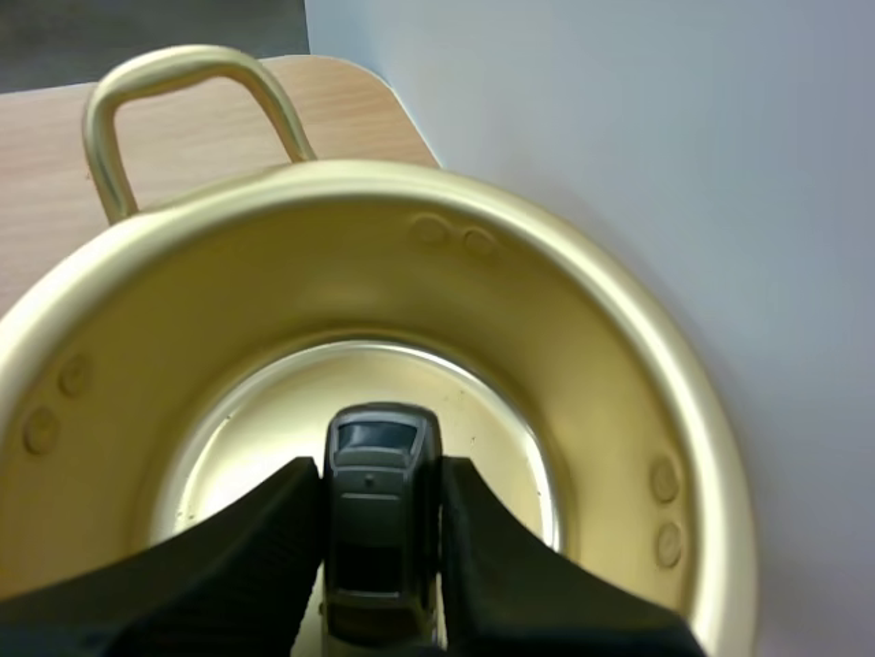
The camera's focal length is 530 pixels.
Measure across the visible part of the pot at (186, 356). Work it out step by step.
Physical size ≈ 15.6 cm
Opposite edges: (9, 313), (701, 370)
Size in pixels = √((701 − 9)² + (370 − 313)²) = 694 px
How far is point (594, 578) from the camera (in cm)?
6.5
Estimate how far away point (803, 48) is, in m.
0.097
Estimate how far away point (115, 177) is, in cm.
13.3
